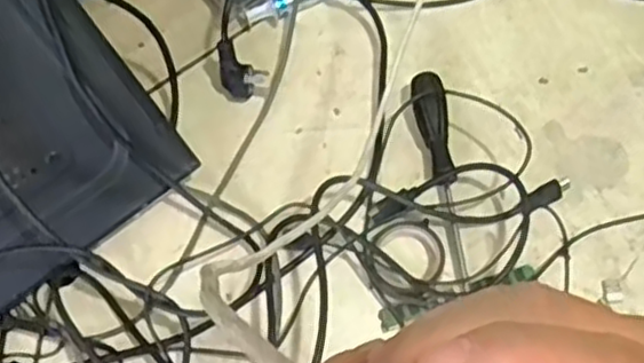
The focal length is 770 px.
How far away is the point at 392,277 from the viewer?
2.011 feet

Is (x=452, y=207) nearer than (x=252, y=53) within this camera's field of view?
Yes

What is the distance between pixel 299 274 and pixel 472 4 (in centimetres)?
30.8

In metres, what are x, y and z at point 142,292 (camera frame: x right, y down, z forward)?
(-0.133, 0.083, 0.588)

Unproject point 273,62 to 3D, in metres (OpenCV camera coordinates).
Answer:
(-0.043, -0.108, 0.710)

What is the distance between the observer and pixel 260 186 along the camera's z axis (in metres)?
0.67

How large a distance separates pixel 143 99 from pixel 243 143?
0.352ft

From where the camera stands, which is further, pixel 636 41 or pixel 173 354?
pixel 636 41

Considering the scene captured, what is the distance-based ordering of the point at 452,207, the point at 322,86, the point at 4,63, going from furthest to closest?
the point at 322,86 > the point at 452,207 > the point at 4,63

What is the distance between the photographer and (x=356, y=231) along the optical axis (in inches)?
25.34

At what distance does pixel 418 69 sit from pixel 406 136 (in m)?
0.07

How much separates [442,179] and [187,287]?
0.23 metres

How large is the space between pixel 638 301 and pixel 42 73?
1.593 feet

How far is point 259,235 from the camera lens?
2.116 feet

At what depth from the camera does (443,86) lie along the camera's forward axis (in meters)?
0.68

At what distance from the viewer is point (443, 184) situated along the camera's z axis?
646 mm

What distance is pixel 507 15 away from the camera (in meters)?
0.73

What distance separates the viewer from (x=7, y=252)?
2.058 ft

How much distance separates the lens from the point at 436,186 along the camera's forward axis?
648 millimetres

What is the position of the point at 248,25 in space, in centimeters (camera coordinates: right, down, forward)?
(-6.7, -14.4, 73.2)

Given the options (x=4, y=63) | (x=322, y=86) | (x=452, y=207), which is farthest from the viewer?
(x=322, y=86)

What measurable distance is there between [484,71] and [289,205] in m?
0.22

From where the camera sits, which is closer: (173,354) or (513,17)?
(173,354)
